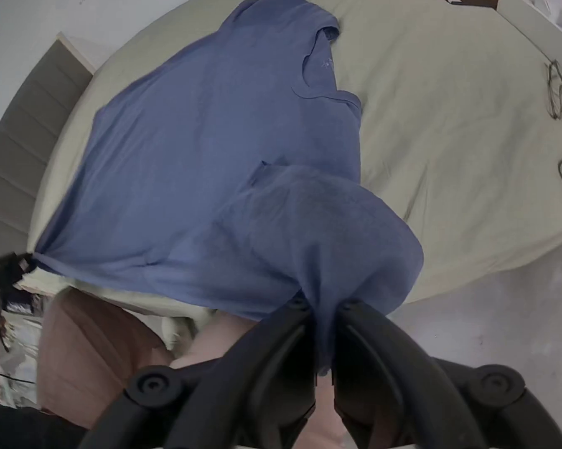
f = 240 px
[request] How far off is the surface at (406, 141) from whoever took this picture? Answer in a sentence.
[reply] The distance from the camera to the surface at (406, 141) comes out to 200 millimeters.
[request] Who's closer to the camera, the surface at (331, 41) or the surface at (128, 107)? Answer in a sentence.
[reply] Of the surface at (128, 107) and the surface at (331, 41), the one nearer the lens is the surface at (331, 41).
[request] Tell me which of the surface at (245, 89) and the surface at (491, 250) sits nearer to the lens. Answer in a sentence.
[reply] Comparing the surface at (245, 89) and the surface at (491, 250), the smaller distance from the camera belongs to the surface at (491, 250).
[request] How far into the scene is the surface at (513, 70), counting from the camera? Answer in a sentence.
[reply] From the lens, the surface at (513, 70) is about 161 millimeters away.
